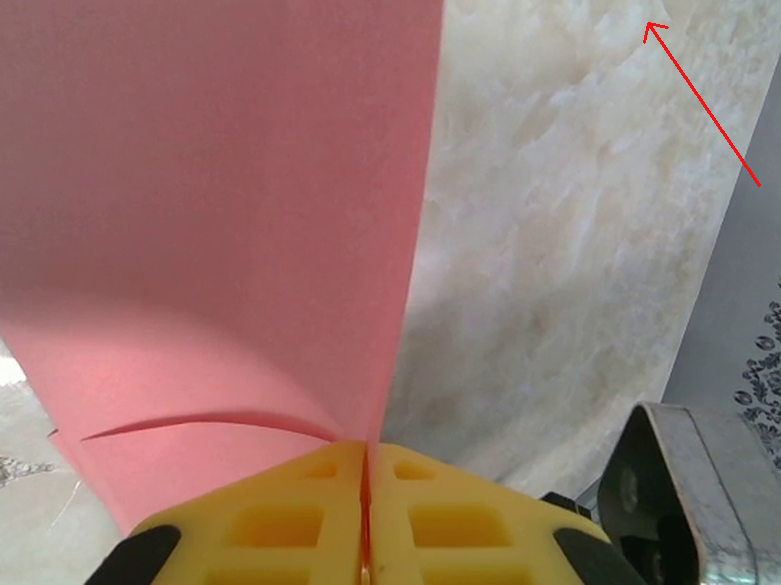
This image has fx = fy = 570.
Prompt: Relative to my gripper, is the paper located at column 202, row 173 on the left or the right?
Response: left

